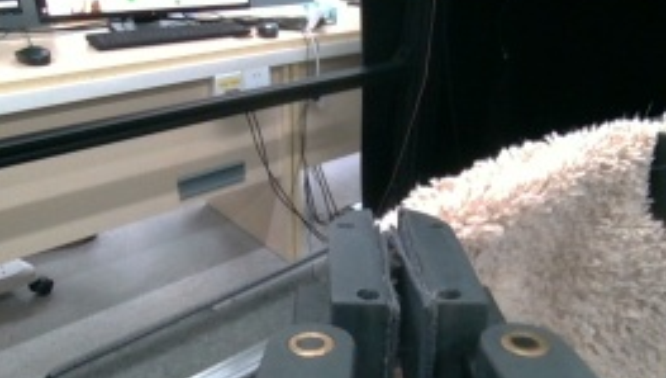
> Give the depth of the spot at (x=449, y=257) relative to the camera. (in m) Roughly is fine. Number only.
0.1
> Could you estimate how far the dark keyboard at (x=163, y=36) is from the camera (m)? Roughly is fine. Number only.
1.5
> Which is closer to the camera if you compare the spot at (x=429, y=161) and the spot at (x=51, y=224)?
spot at (x=51, y=224)
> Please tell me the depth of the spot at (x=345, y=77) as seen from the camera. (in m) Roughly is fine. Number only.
1.3
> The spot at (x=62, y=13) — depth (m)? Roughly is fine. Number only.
1.5
